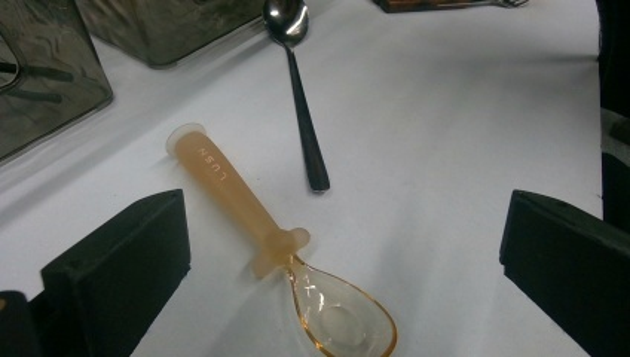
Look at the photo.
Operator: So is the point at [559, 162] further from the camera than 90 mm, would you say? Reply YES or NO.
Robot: YES
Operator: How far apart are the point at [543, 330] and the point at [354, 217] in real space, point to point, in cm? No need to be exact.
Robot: 9
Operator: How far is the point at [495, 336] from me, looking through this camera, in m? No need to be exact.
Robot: 0.13
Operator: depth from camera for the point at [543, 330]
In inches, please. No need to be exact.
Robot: 5
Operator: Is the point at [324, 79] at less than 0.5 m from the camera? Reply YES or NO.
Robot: YES
